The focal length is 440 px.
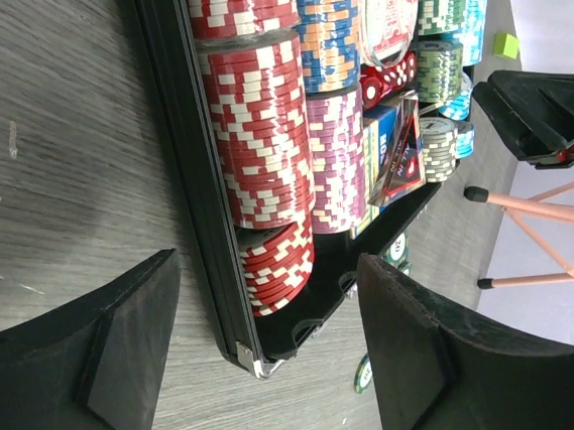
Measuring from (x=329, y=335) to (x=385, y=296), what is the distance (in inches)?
9.09

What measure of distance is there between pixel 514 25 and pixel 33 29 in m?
0.650

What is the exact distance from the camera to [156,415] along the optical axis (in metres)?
0.202

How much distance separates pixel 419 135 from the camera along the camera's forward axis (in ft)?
0.938

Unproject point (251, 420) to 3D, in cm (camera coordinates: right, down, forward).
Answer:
(-2.2, 12.7, 27.0)

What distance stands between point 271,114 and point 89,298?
0.278ft

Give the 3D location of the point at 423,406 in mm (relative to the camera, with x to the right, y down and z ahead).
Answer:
(27, 37, 86)

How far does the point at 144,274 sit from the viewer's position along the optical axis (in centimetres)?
11.7

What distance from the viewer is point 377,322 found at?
120 millimetres

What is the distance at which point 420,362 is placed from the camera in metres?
0.088

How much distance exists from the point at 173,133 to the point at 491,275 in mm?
832

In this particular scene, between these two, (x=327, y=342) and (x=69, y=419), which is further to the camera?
(x=327, y=342)

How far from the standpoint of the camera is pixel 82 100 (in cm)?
14.0

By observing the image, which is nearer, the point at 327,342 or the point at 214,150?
the point at 214,150

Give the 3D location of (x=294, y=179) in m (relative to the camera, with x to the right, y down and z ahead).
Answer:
(0.003, -0.013, 0.166)

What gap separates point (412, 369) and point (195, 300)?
0.434 feet

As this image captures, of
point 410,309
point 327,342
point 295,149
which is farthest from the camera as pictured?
point 327,342

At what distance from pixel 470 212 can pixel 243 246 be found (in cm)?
51.4

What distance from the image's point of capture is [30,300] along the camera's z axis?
0.141 m

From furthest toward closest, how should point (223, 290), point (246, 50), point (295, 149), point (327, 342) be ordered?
point (327, 342) → point (223, 290) → point (295, 149) → point (246, 50)

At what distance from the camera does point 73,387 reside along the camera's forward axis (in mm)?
71

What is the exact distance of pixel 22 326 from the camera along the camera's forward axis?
82 mm

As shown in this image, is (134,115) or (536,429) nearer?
(536,429)
